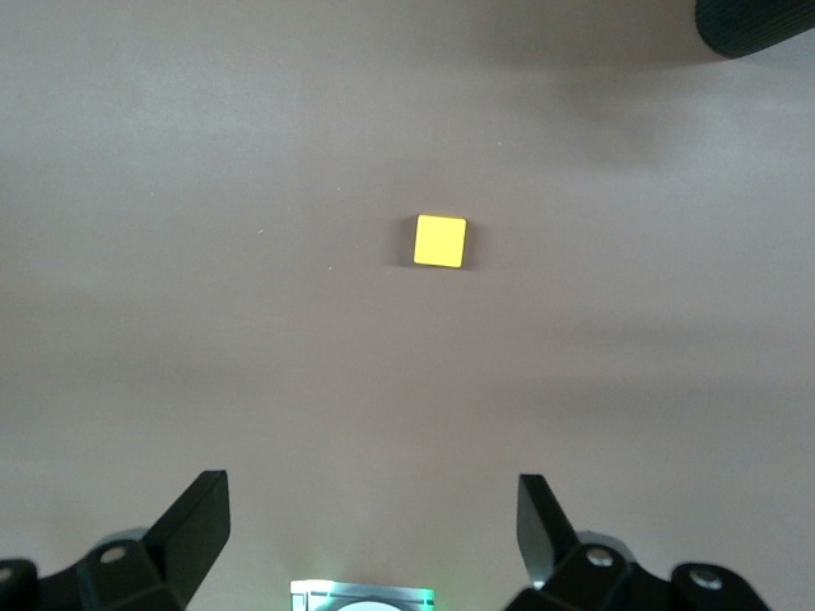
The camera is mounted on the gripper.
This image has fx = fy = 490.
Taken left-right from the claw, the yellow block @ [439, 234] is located 4 cm right.
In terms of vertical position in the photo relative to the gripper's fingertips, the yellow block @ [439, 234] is further up.
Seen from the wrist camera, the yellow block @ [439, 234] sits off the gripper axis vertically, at 9 cm up.
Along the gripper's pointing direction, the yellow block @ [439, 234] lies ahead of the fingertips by 36 cm.
